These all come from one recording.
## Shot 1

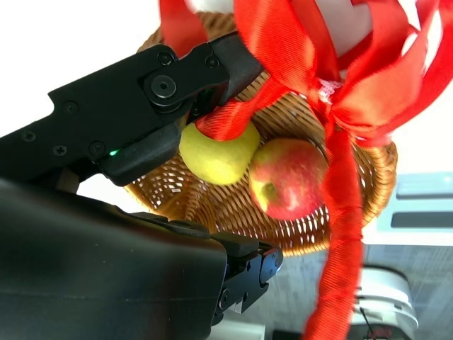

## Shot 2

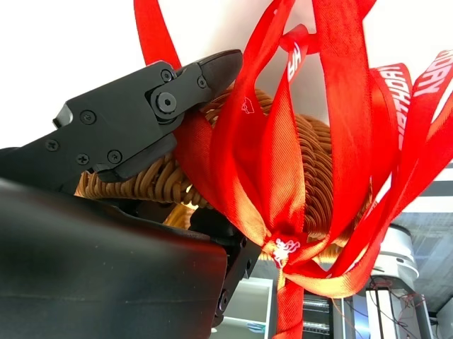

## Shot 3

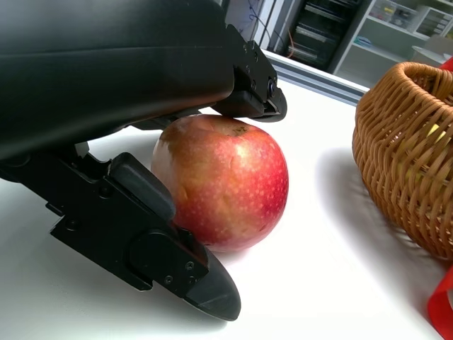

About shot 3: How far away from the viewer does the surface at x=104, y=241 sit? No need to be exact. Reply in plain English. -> Estimated at 8 cm.
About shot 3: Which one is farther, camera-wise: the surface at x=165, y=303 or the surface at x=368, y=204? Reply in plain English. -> The farther one is the surface at x=368, y=204.
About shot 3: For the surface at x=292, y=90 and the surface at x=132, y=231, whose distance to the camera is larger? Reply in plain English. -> I think the surface at x=292, y=90.
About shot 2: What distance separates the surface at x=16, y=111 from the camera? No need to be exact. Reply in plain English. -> The depth is 30 cm.
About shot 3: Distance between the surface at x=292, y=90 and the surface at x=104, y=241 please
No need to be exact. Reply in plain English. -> About 35 cm.
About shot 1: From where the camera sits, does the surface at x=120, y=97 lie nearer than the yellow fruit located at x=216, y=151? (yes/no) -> yes
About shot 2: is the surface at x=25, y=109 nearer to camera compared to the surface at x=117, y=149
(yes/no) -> no
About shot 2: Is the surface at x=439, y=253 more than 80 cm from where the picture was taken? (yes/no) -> yes
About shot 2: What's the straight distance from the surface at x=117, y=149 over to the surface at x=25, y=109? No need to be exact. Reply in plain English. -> Just about 30 cm.
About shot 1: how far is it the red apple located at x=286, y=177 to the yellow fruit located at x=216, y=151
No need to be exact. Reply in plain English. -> Somewhere around 5 cm.
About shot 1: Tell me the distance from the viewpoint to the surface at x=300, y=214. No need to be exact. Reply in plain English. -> It's roughly 20 cm from the lens.
